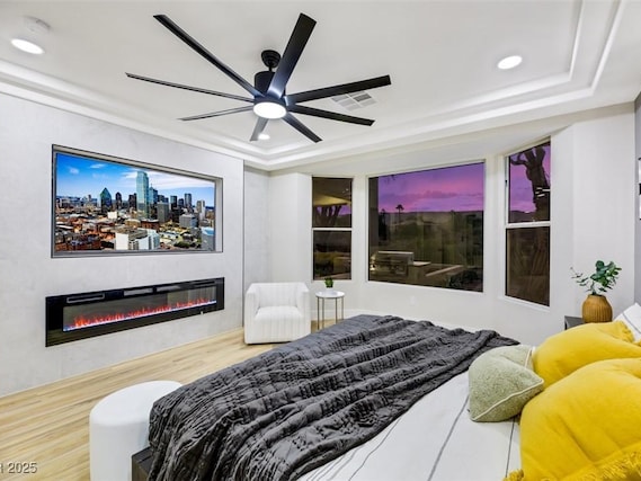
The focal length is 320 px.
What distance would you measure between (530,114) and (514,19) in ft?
4.38

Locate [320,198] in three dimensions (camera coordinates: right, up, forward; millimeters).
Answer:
(9, 747, 5755)

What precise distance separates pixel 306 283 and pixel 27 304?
3490mm

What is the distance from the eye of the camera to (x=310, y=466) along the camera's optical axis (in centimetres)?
107

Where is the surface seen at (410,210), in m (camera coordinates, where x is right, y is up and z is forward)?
(1.50, 0.50, 5.26)

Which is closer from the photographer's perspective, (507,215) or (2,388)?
(2,388)

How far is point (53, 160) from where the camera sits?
3.27m

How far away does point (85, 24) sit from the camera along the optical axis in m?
2.30

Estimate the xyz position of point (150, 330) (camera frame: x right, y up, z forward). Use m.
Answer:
(-2.05, -1.09, 3.97)

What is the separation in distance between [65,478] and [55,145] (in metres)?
2.89

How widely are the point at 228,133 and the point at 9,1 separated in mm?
2466

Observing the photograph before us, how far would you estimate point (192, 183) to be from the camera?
4520mm

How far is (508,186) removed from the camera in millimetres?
4176

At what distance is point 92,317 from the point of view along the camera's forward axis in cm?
352

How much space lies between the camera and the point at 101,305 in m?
3.57

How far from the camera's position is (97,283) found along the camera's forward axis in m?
3.55

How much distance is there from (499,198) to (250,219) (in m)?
3.78

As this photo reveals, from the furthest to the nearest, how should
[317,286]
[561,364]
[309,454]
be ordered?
[317,286]
[561,364]
[309,454]

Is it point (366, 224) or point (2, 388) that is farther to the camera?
point (366, 224)

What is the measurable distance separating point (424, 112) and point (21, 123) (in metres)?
3.96

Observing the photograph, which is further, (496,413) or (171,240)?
(171,240)

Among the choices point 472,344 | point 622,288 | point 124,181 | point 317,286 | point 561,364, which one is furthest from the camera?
point 317,286

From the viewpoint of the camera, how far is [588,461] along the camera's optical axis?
0.86m
